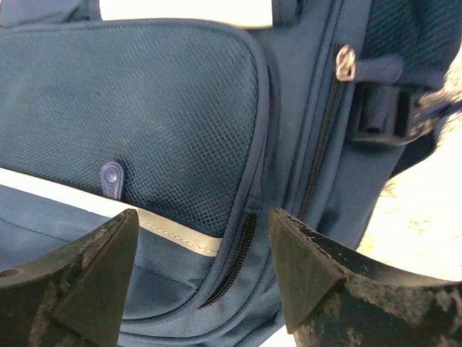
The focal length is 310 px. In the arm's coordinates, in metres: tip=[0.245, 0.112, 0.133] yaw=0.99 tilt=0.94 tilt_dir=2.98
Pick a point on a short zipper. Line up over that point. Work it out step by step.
Short zipper: pixel (234, 256)
Where the gripper would land: (202, 215)
Error right in the image ≈ 0.014 m
Error up in the image ≈ -0.020 m
Image right, in the arm's axes = (cos(yaw), sin(yaw)) = (cos(0.99), sin(0.99)) = (0.549, 0.836)
Image up, in the arm's axes = (-sin(yaw), cos(yaw)) = (-0.836, 0.549)
Move = error right × image right + error up × image up = 0.014 × (0.549, 0.836) + (-0.020) × (-0.836, 0.549) = (0.024, 0.001) m
Target = tip + move = (0.245, 0.112) + (0.024, 0.001) = (0.269, 0.113) m
Distance to move = √(0.024² + 0.001²) = 0.024 m
Lined up already (within 0.02 m)? 0.024 ≥ 0.02, so no
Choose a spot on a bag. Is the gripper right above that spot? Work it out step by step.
Bag: pixel (105, 116)
Where the gripper would land: (202, 215)
Error right in the image ≈ -0.057 m
Error up in the image ≈ 0.051 m
Image right, in the arm's axes = (cos(yaw), sin(yaw)) = (cos(0.99), sin(0.99)) = (0.549, 0.836)
Image up, in the arm's axes = (-sin(yaw), cos(yaw)) = (-0.836, 0.549)
Move = error right × image right + error up × image up = -0.057 × (0.549, 0.836) + 0.051 × (-0.836, 0.549) = (-0.074, -0.020) m
Target = tip + move = (0.245, 0.112) + (-0.074, -0.020) = (0.171, 0.092) m
Distance to move = √((-0.074)² + (-0.020)²) = 0.077 m
Lined up (within 0.02 m)? 0.077 ≥ 0.02, so no
